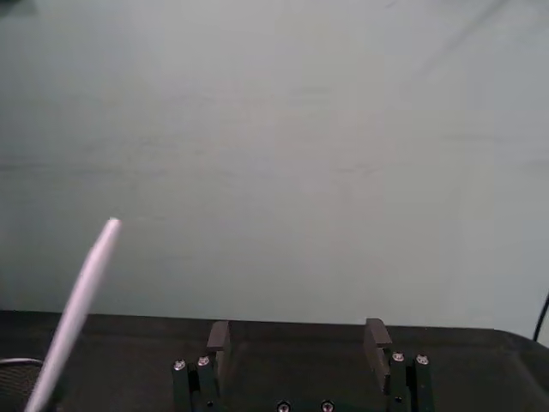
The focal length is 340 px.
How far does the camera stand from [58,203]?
747mm

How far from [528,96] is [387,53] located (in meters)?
0.256

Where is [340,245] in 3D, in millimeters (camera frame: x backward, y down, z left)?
(-693, 78, -137)

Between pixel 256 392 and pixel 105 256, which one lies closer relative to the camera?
pixel 105 256

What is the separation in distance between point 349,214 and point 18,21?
0.749 metres

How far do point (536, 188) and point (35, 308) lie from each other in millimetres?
1130

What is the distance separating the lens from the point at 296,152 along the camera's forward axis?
65.6cm

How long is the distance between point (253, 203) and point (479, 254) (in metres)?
0.459

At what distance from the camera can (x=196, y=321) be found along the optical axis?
0.399 metres

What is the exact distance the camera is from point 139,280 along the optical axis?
772 mm

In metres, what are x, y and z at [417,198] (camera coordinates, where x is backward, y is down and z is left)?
(-0.650, -0.016, -0.277)

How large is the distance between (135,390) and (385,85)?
590 millimetres

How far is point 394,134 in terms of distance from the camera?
626 millimetres

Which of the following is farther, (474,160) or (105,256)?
(474,160)

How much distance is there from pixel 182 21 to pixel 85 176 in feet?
1.240

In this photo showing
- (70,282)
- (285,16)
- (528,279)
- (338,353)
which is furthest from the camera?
(70,282)

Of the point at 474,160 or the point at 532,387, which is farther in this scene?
the point at 474,160

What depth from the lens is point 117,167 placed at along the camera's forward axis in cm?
70.8

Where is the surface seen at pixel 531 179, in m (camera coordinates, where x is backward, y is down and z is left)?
(-0.615, -0.050, -0.473)

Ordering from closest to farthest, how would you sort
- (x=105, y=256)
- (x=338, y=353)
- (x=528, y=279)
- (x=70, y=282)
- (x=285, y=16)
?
(x=105, y=256) → (x=338, y=353) → (x=285, y=16) → (x=528, y=279) → (x=70, y=282)

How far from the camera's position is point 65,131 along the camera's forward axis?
0.701 meters

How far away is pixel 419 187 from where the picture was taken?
0.644m

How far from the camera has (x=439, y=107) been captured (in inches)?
23.80
